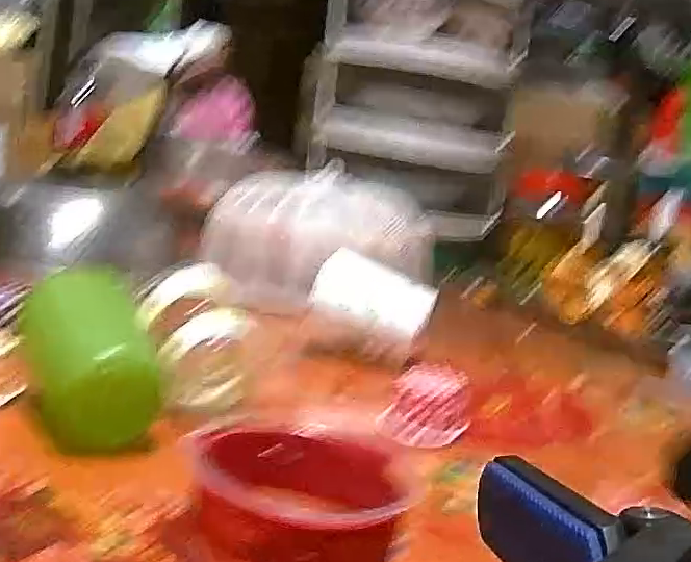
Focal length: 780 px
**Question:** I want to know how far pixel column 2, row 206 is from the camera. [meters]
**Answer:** 0.66

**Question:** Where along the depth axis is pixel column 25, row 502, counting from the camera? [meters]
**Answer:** 0.31

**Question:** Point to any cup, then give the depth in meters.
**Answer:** column 297, row 527, 0.20 m

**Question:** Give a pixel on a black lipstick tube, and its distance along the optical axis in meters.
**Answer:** Not in frame.

